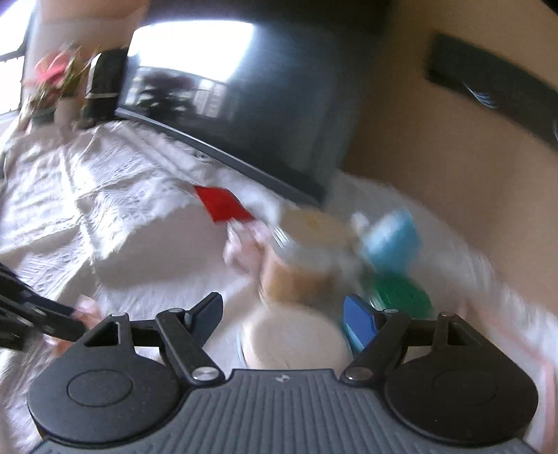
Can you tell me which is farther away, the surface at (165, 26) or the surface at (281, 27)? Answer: The surface at (165, 26).
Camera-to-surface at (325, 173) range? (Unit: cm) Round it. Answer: 29cm.
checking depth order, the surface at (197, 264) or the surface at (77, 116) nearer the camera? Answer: The surface at (197, 264).
